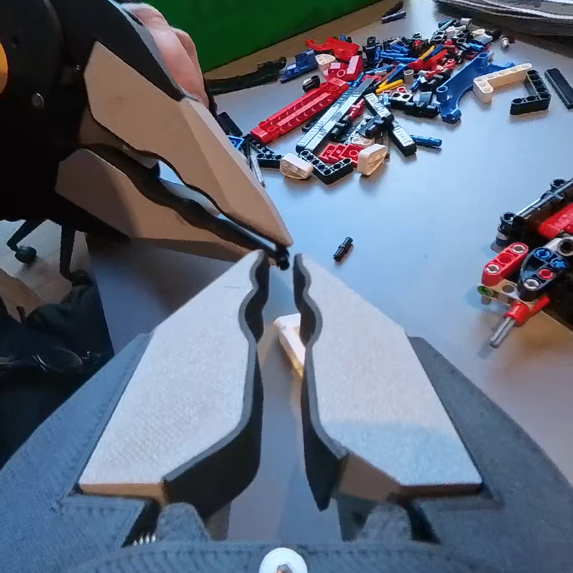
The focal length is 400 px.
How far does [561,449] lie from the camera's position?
0.153m

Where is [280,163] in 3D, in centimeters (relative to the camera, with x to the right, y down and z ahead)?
(-0.4, -9.2, 30.8)

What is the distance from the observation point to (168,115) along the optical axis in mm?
149

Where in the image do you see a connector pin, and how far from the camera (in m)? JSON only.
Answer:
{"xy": [281, 257], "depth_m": 0.159}

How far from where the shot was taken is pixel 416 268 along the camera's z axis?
0.732ft

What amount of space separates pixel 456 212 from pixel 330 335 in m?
0.179

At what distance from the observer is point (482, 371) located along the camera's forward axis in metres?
0.179

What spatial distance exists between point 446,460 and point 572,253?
0.135 m

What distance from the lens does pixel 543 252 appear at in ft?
0.582

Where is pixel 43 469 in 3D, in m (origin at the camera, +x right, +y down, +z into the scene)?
(-0.039, 0.030, 0.065)

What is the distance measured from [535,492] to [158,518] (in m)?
0.058

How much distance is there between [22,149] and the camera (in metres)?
0.173

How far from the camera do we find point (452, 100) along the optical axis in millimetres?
302

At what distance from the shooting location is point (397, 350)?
0.301ft
